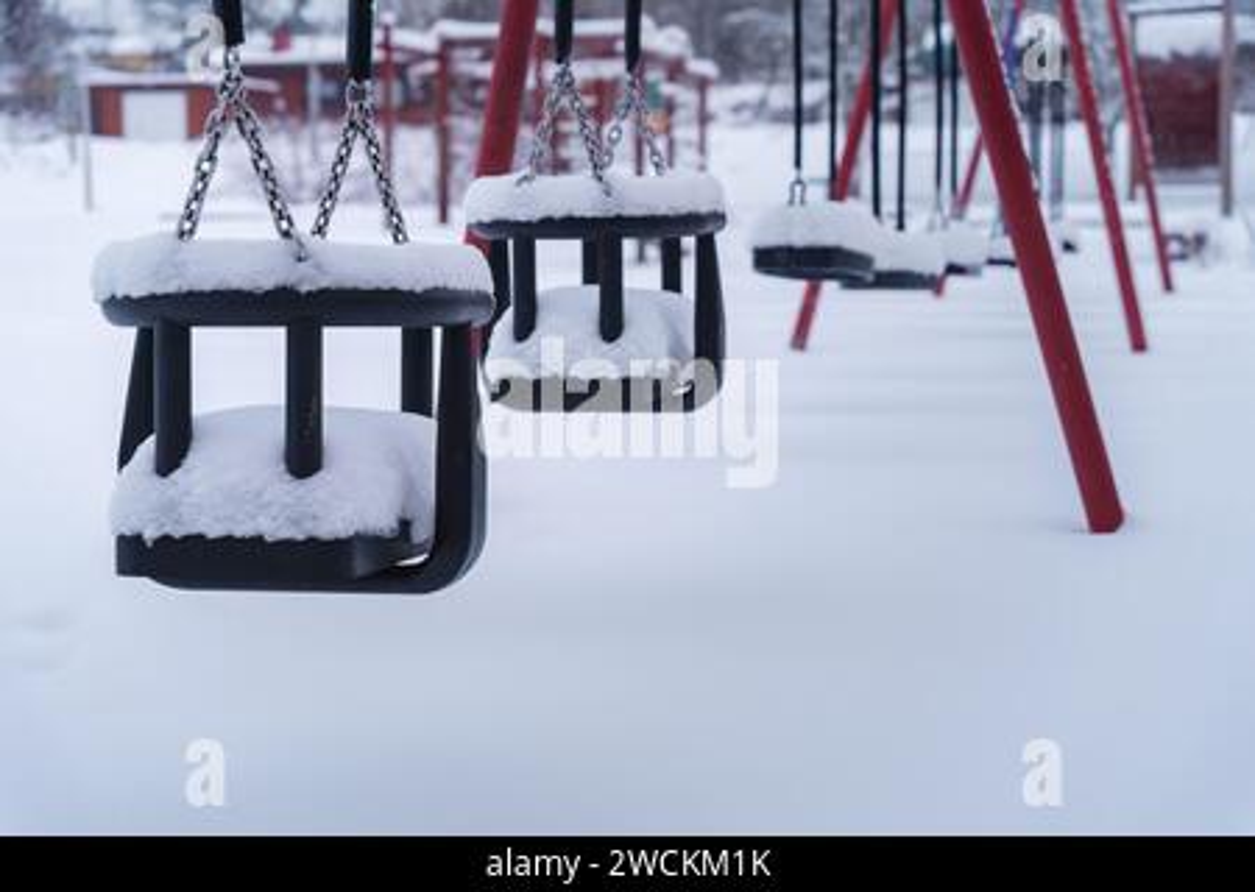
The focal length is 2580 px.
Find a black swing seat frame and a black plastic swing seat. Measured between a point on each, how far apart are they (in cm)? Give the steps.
Black swing seat frame: pixel (305, 436), depth ≈ 279.0 cm
Black plastic swing seat: pixel (291, 285), depth ≈ 268.7 cm
Offset in the image plane ≈ 15.6 cm
Depth offset = 279.0 - 268.7 = 10.3 cm
Straight-line distance = √(offset in the image plane² + depth offset²) = √(15.6² + 10.3²) = 18.7 cm
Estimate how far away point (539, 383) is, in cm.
382.7
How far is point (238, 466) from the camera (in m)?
2.84
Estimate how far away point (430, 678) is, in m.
3.25
